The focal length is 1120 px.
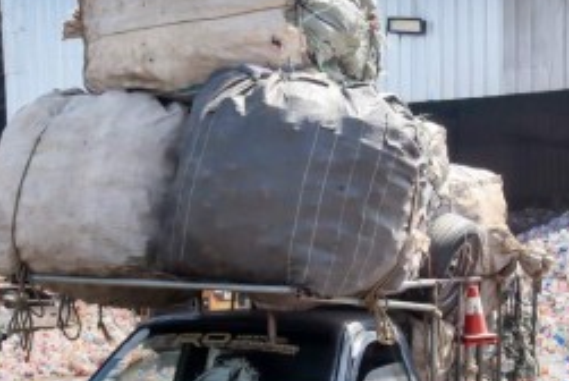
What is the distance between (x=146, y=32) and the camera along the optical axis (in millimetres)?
5833

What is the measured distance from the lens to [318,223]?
507 cm

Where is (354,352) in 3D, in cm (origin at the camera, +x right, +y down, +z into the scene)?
(36, 84, 576)

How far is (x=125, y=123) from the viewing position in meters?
5.56

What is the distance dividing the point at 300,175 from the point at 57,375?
12.3 meters

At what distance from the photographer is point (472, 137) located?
25686 mm

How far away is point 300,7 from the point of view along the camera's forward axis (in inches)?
229

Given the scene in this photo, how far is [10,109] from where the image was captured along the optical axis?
23214 mm

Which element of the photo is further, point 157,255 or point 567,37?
point 567,37

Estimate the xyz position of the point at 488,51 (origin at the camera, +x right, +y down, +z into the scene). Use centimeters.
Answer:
(372, -255, 2036)

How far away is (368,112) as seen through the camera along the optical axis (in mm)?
5310

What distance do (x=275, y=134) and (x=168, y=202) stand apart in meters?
0.63

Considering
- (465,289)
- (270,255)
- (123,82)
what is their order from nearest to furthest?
1. (270,255)
2. (123,82)
3. (465,289)

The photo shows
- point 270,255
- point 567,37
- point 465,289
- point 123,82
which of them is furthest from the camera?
point 567,37

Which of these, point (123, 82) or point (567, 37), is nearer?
point (123, 82)

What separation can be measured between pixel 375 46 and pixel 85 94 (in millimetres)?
1673

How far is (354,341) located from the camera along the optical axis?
5818 millimetres

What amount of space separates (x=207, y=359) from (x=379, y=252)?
1.26 m

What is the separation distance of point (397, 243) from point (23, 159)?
1.91 metres

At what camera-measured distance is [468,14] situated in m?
20.5

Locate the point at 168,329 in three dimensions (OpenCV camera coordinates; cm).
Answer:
(-63, 77, 620)

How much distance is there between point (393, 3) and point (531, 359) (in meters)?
13.6
